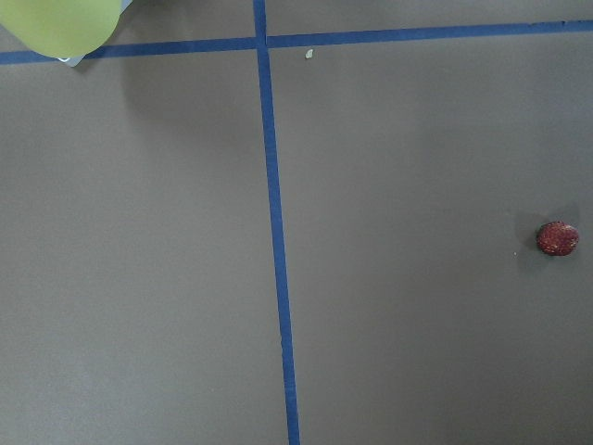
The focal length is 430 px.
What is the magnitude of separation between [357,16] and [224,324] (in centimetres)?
28.9

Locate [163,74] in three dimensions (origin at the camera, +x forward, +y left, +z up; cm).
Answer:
(36.0, 11.1, 12.6)

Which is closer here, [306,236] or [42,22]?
[42,22]

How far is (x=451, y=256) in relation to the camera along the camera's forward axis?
15.13 inches

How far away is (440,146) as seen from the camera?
14.86 inches

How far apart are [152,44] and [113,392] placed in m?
0.298

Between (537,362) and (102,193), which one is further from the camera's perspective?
(537,362)

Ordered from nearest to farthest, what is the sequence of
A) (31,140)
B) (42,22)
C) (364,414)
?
(42,22) → (31,140) → (364,414)

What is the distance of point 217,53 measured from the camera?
0.361m

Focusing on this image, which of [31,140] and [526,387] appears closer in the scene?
[31,140]

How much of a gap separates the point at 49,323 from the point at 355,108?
31.9 centimetres

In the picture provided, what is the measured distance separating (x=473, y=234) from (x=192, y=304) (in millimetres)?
256

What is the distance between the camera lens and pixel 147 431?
378 mm

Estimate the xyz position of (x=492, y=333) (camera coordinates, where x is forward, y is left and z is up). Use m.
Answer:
(0.391, -0.177, -0.098)

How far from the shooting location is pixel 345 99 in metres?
0.370

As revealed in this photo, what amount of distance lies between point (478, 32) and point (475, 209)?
0.153 m

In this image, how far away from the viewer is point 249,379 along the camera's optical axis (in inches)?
14.98

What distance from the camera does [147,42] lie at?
0.357 metres

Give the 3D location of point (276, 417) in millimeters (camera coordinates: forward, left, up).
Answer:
(384, 18, -172)

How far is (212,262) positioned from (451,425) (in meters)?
0.264

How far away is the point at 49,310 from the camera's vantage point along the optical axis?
0.366m

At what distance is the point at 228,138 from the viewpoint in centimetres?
36.6

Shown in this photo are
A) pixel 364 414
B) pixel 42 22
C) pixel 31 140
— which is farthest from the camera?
pixel 364 414
